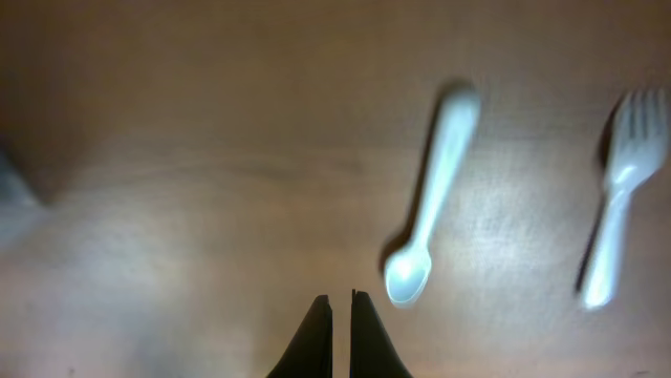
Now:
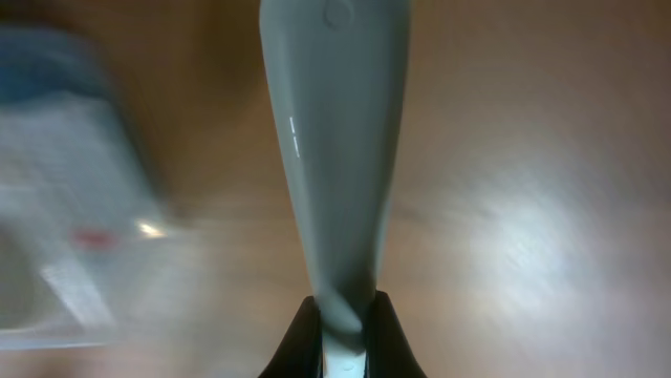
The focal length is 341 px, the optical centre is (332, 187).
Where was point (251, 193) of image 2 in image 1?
[88, 158]
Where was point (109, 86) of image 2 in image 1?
out of view
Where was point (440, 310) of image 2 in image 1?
[322, 269]
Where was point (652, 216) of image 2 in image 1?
[515, 146]
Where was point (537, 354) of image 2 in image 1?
[432, 308]
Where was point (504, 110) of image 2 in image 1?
[326, 31]
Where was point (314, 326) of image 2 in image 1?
on the gripper
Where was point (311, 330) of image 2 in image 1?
on the gripper
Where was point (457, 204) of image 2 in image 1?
[305, 149]
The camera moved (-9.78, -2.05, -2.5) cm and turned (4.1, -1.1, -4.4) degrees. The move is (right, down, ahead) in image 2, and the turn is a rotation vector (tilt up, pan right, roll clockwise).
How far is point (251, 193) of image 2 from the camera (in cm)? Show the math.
In image 1: (88, 158)
Lens distortion: small
With the camera's turn undone = (88, 158) rotated by (-4.1, 1.1, 4.4) degrees = (101, 165)
Disparity in x = 101 − 251 = -150 px
Pixels from centre = 101 − 332 = -231 px
Depth = (focal length × move right − pixels from centre × move ahead) / disparity = (341 × (-9.78) − (-231) × (-2.5)) / (-150) = (-3334.98 − 577.5) / (-150) = -3912.48 / (-150) = 26.1 cm
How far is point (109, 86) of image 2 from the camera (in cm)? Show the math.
In image 1: out of view, so can't triangulate
Depth by eye ≈ 23.6 cm
